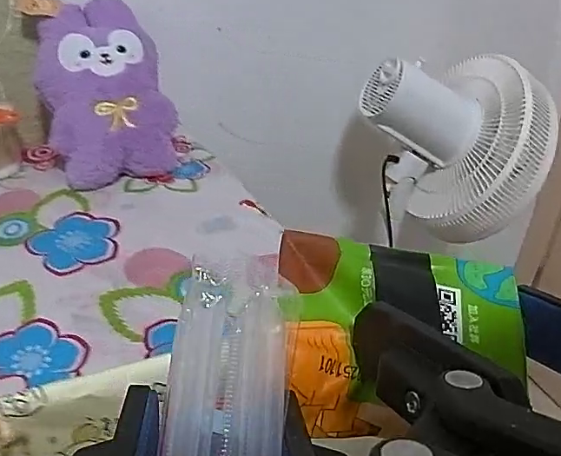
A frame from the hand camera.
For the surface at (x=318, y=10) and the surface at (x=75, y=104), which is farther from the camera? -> That's the surface at (x=318, y=10).
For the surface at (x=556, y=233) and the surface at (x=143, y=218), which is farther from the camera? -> That's the surface at (x=556, y=233).
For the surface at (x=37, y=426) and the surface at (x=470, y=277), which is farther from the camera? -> That's the surface at (x=37, y=426).
